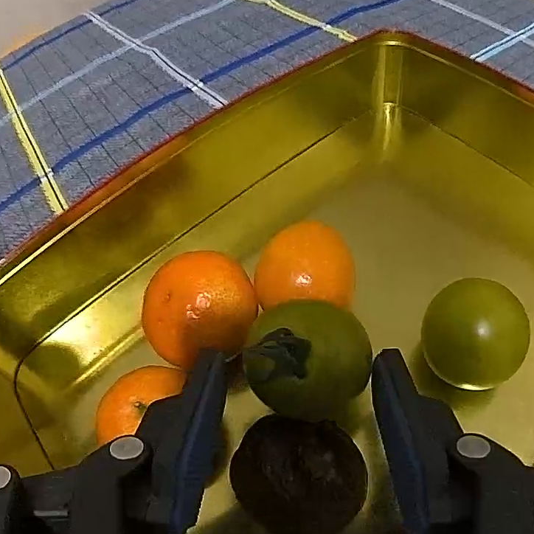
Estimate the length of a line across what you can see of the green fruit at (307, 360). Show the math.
True size ≈ 3.0 cm
Edges: (293, 417), (322, 301)
Apparent size = √((322 − 293)² + (417 − 301)²) = 120 px
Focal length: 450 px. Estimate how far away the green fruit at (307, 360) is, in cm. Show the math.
Distance from the camera = focal length × true size / apparent size = 450 × 3.0 / 120 = 11.2 cm
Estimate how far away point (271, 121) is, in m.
0.190
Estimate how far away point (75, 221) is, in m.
0.147
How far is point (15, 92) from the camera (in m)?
0.306
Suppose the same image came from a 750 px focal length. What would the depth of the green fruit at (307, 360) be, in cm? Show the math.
Distance from the camera = focal length × true size / apparent size = 750 × 3.0 / 120 = 18.8 cm
